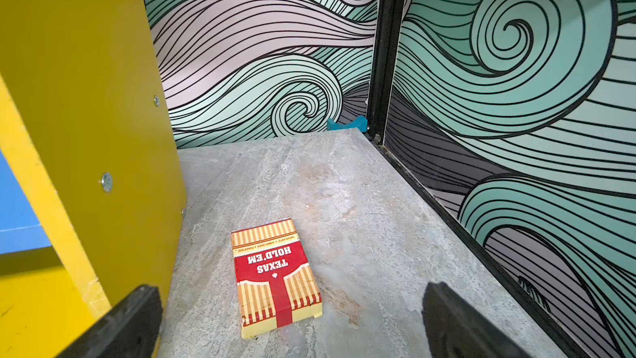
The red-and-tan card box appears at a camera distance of 0.227 m.
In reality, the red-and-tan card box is 0.064 m wide.
